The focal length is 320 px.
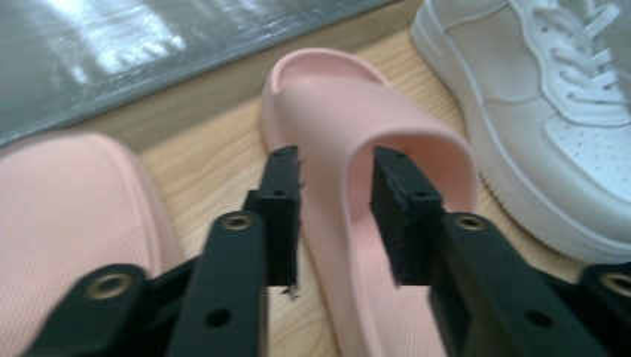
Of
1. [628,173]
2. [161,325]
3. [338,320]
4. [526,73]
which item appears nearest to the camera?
[161,325]

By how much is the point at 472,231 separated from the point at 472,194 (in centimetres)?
11.7

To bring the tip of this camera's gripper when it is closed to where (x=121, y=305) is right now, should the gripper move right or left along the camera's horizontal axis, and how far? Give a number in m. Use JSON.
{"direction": "left", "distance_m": 0.038}

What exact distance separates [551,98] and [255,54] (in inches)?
8.88

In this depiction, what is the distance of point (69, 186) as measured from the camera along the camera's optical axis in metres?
0.168

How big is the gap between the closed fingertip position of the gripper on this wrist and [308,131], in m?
0.067

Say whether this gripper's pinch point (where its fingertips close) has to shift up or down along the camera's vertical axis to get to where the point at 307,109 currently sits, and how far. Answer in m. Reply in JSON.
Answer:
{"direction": "up", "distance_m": 0.034}

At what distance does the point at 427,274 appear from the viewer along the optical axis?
0.280ft

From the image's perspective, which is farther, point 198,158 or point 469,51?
point 469,51

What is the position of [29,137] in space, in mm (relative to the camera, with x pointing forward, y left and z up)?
(201, 180, 26)

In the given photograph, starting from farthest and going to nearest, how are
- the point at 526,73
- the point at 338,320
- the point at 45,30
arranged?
the point at 45,30, the point at 526,73, the point at 338,320

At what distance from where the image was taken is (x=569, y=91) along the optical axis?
20.2 cm

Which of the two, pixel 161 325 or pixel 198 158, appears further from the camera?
pixel 198 158

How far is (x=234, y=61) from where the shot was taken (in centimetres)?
27.3

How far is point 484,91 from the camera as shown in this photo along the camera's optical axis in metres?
0.249

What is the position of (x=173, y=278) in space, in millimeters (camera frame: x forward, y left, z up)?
(69, 31, -22)

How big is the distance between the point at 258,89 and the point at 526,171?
203 mm

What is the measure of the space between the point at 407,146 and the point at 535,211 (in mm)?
116

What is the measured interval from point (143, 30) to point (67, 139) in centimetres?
13.9

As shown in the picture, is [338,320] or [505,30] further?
[505,30]

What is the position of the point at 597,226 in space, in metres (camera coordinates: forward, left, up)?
(0.188, -0.165, -0.028)

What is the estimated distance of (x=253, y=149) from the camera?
9.00 inches

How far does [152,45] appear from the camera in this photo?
10.43 inches

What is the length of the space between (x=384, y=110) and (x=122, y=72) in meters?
0.205

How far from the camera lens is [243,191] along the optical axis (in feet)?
0.689

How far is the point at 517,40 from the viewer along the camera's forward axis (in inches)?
8.67

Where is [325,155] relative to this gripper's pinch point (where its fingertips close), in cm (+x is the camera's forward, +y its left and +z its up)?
(4.8, 0.0, 0.7)
